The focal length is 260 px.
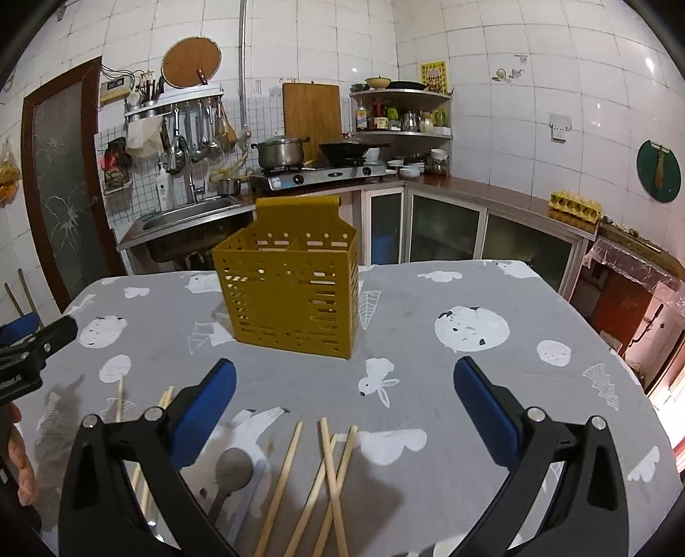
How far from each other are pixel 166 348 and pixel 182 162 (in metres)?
1.272

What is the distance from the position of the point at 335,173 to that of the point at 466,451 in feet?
4.325

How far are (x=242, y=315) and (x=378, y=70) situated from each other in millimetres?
2247

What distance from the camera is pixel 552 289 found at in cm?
38.9

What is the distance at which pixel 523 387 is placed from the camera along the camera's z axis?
0.226 meters

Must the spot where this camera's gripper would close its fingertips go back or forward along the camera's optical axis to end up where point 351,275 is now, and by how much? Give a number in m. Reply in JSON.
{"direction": "forward", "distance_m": 0.129}

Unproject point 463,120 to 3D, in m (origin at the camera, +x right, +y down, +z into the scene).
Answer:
(0.859, -1.151, 1.493)

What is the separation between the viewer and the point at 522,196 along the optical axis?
1.239 m

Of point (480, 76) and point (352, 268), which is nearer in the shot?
point (352, 268)

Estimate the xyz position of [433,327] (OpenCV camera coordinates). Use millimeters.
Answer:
(118, 61, 329)

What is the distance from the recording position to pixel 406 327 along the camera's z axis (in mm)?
333

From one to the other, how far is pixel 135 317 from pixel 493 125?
2.006 m

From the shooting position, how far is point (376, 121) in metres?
1.636

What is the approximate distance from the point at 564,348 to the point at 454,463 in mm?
237

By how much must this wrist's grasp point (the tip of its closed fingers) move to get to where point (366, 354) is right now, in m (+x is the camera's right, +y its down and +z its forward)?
(0.026, 0.048, 0.169)

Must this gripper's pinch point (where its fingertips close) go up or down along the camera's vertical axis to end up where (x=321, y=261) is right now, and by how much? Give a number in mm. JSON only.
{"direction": "up", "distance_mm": 55}

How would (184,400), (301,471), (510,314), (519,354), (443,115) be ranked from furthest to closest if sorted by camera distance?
(443,115) → (510,314) → (519,354) → (301,471) → (184,400)

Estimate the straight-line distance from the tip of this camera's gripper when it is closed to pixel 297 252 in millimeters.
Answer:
138

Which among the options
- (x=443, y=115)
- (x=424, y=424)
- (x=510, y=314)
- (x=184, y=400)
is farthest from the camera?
(x=443, y=115)

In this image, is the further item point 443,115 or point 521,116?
point 443,115

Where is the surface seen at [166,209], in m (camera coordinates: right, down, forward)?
(-1.000, -0.407, 1.208)

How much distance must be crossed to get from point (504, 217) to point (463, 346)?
1.015 m

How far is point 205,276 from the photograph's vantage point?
1.502ft

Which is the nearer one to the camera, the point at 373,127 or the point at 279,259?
the point at 279,259

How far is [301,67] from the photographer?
1.336 meters

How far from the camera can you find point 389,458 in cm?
18.5

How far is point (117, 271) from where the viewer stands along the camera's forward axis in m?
1.193
